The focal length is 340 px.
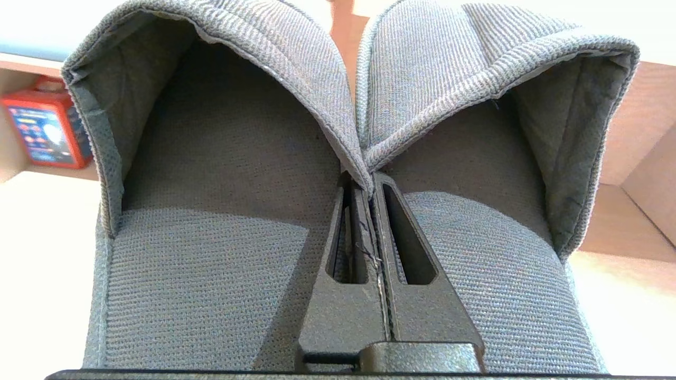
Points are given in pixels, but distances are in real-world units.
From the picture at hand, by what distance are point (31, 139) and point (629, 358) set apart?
1.571m

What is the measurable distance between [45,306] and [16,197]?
0.392 m

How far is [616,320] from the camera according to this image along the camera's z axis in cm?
85.3

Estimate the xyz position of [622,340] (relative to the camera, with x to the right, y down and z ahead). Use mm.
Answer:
(687, 367, 816)

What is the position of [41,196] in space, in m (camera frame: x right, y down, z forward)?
(-0.811, 0.019, 0.917)

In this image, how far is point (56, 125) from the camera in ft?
2.795

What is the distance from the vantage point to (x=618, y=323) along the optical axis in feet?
2.782

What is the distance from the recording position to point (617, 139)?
3.513ft

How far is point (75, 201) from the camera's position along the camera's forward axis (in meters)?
0.924

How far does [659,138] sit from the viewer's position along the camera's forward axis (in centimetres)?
105.2

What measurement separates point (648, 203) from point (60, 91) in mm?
1820

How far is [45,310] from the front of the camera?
71.4 centimetres

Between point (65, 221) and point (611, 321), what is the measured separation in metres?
1.429

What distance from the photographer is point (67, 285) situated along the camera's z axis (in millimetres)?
760

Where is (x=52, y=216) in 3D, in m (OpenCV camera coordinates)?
(-0.761, 0.070, 0.891)

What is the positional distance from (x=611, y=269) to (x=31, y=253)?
1.542 meters

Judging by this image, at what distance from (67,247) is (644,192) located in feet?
5.813

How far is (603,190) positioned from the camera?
1198mm
